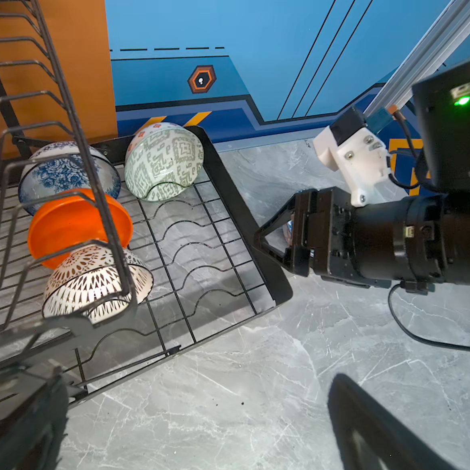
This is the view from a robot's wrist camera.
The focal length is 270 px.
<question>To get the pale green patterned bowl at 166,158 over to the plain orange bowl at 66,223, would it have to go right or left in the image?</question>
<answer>Left.</answer>
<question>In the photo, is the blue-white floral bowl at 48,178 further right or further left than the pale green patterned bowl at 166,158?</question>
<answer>Left.</answer>
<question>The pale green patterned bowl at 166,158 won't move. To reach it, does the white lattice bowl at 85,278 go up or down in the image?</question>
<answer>Up.</answer>
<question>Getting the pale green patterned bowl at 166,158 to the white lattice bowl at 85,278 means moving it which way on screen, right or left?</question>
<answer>Left.</answer>
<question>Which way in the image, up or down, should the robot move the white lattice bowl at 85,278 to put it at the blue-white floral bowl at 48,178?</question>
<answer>Up.</answer>
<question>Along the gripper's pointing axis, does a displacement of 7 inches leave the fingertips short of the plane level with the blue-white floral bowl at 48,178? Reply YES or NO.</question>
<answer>YES.</answer>
